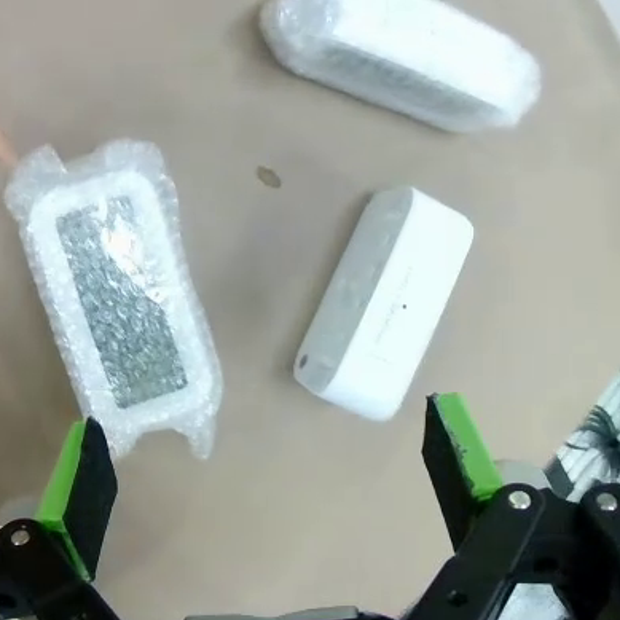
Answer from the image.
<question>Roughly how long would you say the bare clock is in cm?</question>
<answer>13.3</answer>
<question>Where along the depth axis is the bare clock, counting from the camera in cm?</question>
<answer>31.5</answer>
